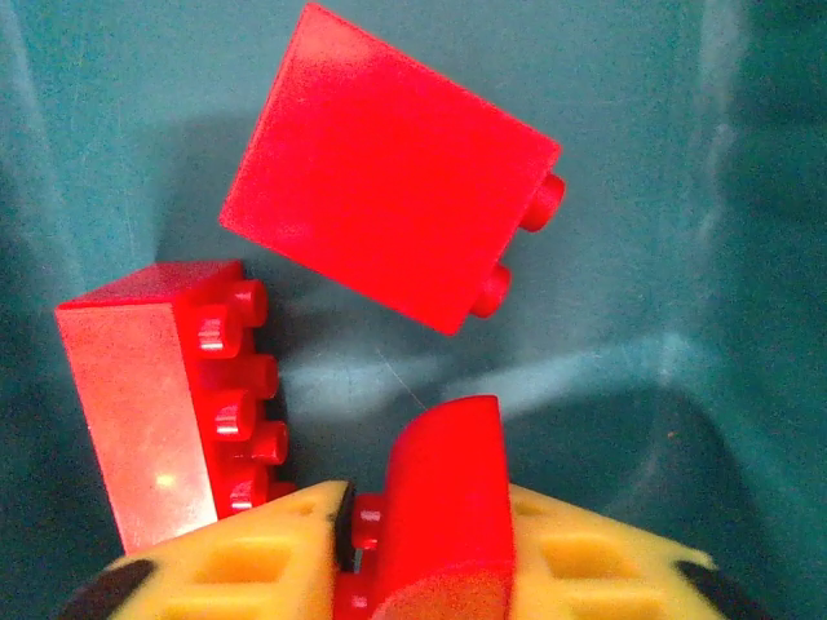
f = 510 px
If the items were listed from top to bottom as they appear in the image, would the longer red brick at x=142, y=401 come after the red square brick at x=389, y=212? yes
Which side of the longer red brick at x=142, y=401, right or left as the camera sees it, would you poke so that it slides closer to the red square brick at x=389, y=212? left
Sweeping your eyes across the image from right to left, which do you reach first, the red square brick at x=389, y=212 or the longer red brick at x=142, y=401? the red square brick
